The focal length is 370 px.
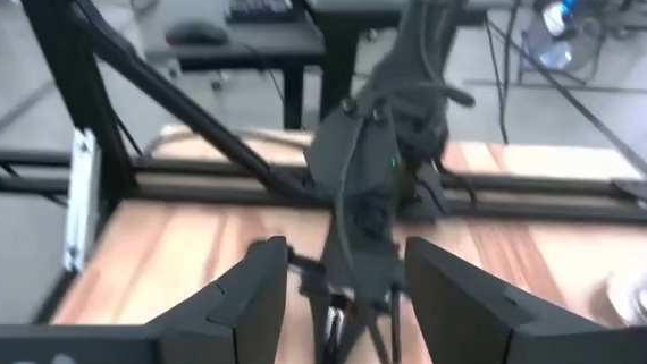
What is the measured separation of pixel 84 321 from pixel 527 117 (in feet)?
9.068

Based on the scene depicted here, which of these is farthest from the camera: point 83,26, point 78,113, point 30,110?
point 30,110

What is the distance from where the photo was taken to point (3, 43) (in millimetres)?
2728

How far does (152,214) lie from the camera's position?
458mm

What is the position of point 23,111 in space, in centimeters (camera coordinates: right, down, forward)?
(-176.7, -41.4, 208.6)

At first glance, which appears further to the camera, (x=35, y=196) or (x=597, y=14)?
(x=597, y=14)

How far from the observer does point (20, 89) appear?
7.371ft

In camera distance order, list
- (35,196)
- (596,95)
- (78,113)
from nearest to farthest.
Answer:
(78,113) → (35,196) → (596,95)

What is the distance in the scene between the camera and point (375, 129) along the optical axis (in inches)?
10.21

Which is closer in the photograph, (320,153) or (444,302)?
(444,302)

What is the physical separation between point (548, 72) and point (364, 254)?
3.262 meters

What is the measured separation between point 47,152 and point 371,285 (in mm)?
499

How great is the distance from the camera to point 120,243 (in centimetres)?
42.0

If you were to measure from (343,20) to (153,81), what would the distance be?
18.17 inches

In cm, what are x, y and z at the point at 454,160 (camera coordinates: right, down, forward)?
(20.6, -3.4, 58.5)

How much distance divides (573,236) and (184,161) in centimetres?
52.8

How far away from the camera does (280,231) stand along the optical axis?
1.483 feet

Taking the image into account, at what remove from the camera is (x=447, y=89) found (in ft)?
1.046

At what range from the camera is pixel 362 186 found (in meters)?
0.255

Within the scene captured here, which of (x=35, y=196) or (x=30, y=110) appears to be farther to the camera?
(x=30, y=110)

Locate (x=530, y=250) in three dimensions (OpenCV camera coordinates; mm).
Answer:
(255, 84, 458)

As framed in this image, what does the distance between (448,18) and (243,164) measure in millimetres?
264

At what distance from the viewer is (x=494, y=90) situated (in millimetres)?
2783
